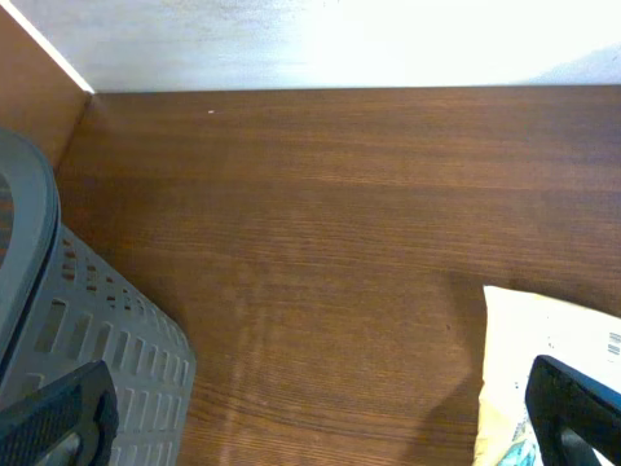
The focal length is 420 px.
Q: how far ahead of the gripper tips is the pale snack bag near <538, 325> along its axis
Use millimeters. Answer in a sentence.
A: The approach depth from the fingertips to the pale snack bag near <538, 325> is about 210 mm.
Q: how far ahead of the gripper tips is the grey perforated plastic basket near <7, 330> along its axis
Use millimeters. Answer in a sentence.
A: The approach depth from the fingertips to the grey perforated plastic basket near <7, 330> is about 56 mm.
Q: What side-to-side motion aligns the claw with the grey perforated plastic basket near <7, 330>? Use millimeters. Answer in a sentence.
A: Seen from the wrist camera, the grey perforated plastic basket near <7, 330> is offset from the fingertips by 121 mm to the left.
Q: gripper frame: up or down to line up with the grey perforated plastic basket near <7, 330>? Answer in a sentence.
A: In the gripper's frame, the vertical direction toward the grey perforated plastic basket near <7, 330> is down.
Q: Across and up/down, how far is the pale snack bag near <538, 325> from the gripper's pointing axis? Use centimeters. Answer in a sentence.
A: Aligning the claw with the pale snack bag near <538, 325> in the tool frame takes 18.1 cm to the right and 15.1 cm down.
